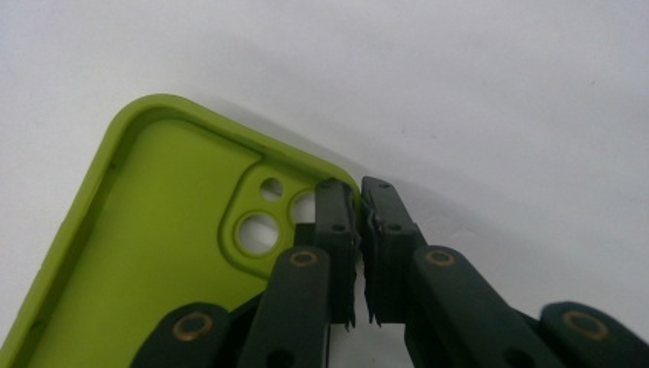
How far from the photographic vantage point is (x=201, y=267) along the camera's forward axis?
8.5 cm

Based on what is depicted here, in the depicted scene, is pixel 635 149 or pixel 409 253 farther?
pixel 635 149

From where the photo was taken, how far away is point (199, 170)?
0.272 ft

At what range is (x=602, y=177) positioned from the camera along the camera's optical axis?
113mm

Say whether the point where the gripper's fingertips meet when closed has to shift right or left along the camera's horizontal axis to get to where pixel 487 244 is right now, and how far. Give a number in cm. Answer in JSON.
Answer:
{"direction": "right", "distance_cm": 4.6}

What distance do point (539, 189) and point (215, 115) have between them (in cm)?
10.7

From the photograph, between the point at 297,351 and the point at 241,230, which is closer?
the point at 297,351

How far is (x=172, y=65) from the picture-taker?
0.119 meters

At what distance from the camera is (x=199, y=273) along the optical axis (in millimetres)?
85

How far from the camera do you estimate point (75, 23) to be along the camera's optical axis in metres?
0.121

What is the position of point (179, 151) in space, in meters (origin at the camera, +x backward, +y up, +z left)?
(-0.083, 0.008, 0.036)

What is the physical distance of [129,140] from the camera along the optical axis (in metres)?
0.080

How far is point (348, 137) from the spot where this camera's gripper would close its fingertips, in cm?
2.3

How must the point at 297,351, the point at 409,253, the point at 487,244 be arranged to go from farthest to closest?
the point at 487,244, the point at 409,253, the point at 297,351

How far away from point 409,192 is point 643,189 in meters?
0.079

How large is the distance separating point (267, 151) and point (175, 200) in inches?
1.02

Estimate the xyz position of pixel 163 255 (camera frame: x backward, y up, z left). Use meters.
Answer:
(-0.083, -0.018, 0.040)

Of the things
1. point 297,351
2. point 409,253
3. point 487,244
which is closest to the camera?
point 297,351

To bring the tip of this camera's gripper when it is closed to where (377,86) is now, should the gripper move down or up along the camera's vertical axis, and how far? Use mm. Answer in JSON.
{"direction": "up", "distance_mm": 41}

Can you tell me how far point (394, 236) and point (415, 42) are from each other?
0.269ft

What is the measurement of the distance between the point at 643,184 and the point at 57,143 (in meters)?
0.203

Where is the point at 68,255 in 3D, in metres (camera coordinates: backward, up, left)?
(-0.078, -0.017, 0.060)

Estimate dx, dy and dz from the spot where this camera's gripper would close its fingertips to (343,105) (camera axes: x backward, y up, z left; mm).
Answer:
(-5, 34, 2)

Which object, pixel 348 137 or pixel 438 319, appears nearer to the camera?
pixel 438 319

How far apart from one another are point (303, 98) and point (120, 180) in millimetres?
63

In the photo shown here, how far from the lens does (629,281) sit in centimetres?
10.9

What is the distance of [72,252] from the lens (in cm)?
7.9
